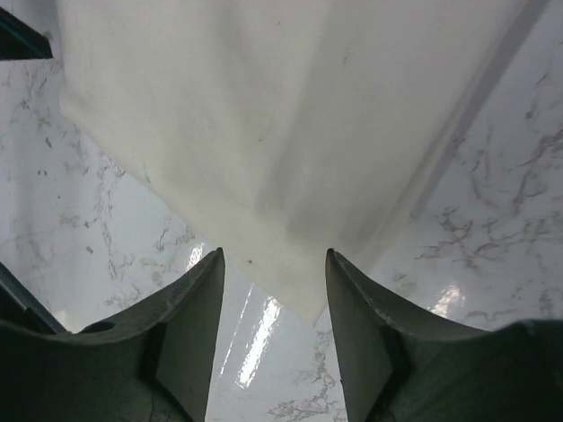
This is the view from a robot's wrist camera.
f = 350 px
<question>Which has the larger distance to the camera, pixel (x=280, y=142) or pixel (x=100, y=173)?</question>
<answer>pixel (x=100, y=173)</answer>
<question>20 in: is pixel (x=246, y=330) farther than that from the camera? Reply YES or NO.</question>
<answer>NO</answer>
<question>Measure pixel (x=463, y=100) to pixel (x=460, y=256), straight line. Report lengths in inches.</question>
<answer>2.7 in</answer>
